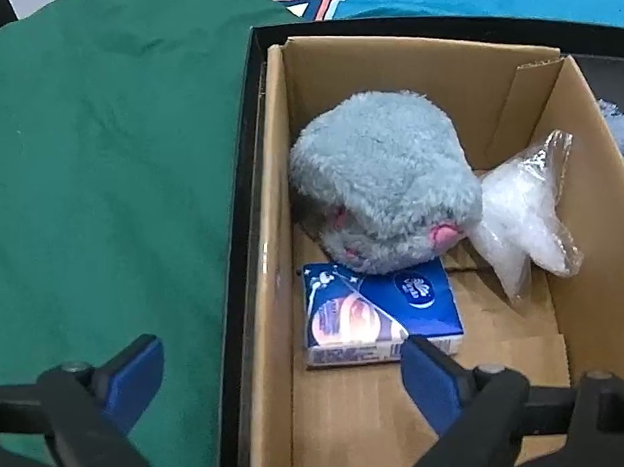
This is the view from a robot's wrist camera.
Is the green cloth at (x=31, y=209)'s pixel x-coordinate less than half the image width?
A. yes
B. no
A. yes

With image rows numbered from the top starting at zero, is the row number of the blue tissue pack smaller than that of the grey plush?
A. yes
B. no
B. no

